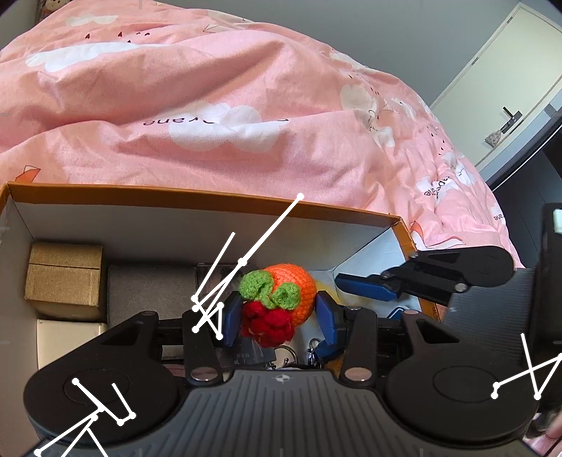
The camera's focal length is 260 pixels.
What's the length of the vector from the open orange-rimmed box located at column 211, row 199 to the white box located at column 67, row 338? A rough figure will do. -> 14 centimetres
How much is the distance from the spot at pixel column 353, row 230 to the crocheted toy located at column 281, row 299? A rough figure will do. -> 11 centimetres
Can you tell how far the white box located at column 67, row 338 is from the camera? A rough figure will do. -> 13 centimetres
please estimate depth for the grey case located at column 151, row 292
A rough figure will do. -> 17 centimetres
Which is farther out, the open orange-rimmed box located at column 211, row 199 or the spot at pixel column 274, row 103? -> the spot at pixel column 274, row 103
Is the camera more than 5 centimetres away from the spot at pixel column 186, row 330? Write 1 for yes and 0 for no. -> 1
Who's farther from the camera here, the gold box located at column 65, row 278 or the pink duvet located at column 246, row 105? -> the pink duvet
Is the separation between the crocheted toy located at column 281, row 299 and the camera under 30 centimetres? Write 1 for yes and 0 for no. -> 1
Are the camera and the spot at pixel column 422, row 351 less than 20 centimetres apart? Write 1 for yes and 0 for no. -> 1
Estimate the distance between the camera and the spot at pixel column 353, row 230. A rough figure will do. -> 21 centimetres
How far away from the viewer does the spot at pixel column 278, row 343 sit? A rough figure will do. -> 14 centimetres
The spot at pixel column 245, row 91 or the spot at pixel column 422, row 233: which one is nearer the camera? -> the spot at pixel column 245, row 91
